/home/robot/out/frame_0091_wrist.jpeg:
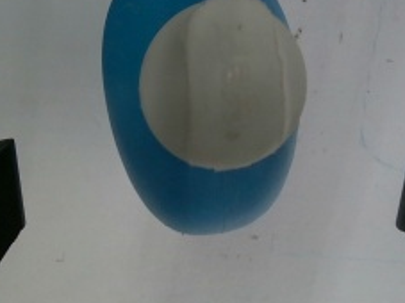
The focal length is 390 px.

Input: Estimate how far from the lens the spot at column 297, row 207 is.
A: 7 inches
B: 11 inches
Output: B: 11 inches
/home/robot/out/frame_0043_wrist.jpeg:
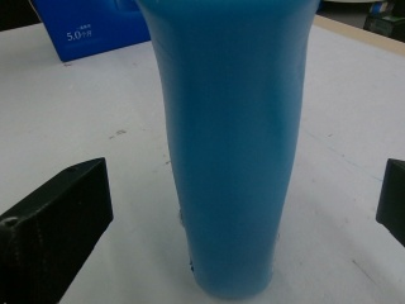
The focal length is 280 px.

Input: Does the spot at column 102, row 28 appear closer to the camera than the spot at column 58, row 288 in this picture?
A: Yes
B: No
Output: B: No
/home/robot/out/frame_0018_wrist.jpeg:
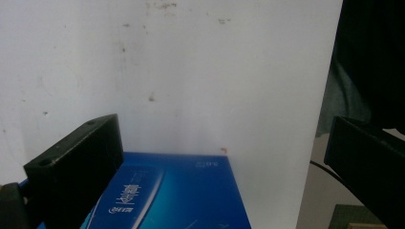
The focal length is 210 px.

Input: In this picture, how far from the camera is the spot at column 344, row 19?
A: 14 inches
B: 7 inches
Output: A: 14 inches
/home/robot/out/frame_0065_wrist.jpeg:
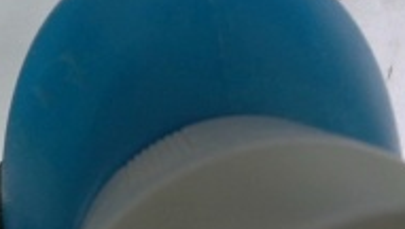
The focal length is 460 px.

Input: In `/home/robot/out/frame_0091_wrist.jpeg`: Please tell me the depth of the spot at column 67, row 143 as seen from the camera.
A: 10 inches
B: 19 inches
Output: A: 10 inches
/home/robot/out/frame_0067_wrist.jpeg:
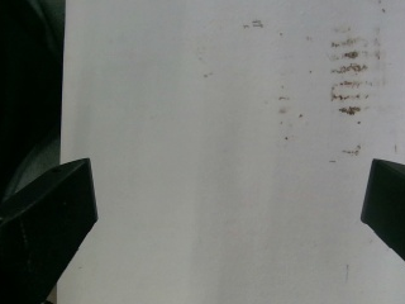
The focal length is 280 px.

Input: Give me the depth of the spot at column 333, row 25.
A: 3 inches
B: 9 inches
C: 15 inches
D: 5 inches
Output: B: 9 inches
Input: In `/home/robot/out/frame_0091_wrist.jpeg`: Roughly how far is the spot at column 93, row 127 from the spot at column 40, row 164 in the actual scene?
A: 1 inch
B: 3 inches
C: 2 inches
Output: C: 2 inches
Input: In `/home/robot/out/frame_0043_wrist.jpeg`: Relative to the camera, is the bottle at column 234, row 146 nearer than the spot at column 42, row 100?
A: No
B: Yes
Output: B: Yes
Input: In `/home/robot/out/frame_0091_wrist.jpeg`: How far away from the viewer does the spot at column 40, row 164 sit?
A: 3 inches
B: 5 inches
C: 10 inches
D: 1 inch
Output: C: 10 inches
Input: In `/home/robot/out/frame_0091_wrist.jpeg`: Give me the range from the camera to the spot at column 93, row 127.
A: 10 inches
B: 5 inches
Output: A: 10 inches
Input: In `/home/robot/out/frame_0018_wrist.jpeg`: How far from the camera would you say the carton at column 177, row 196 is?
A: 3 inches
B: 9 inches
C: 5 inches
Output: B: 9 inches
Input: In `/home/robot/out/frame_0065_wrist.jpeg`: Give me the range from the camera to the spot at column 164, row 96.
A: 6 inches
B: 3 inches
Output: B: 3 inches
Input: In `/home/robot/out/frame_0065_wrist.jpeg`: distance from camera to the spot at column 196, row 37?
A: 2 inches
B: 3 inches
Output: B: 3 inches
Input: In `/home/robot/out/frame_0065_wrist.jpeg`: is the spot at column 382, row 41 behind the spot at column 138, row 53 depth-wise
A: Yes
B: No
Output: A: Yes
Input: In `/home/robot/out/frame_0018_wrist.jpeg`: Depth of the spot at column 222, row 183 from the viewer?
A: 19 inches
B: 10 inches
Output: B: 10 inches
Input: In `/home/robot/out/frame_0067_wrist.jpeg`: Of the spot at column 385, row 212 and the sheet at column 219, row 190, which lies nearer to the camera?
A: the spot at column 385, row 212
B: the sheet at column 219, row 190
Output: A: the spot at column 385, row 212
